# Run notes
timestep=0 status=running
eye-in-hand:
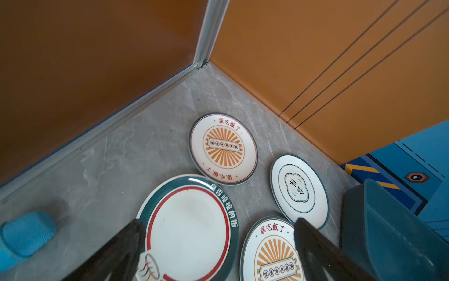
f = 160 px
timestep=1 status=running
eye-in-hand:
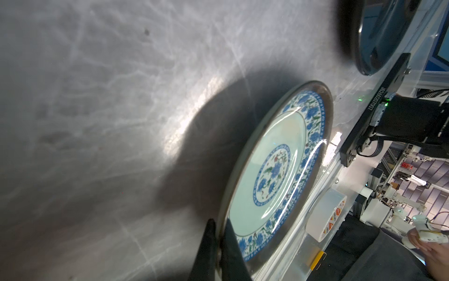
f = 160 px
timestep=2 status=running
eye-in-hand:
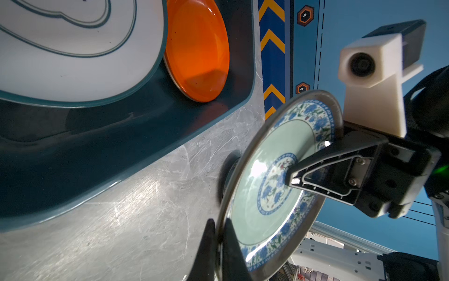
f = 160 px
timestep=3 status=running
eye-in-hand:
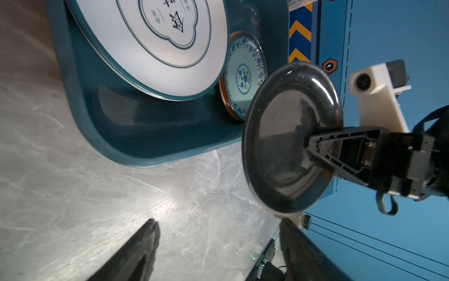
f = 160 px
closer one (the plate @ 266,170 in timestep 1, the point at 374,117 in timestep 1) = The plate @ 266,170 in timestep 1.
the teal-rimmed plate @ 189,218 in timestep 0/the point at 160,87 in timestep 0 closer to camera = The teal-rimmed plate @ 189,218 in timestep 0.
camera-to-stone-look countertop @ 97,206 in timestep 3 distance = 17 centimeters.
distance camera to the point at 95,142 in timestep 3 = 10 centimeters.
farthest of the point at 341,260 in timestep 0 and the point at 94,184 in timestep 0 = The point at 94,184 in timestep 0.
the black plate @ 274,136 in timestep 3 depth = 18 centimeters.
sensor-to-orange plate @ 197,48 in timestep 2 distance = 25 centimeters.
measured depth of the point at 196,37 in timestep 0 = 45 centimeters.
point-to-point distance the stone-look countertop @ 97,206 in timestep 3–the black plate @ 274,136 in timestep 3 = 21 centimeters.
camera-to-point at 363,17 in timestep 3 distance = 44 centimeters.
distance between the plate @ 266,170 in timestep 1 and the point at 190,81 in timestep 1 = 9 centimeters.
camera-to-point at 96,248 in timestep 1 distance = 8 centimeters.
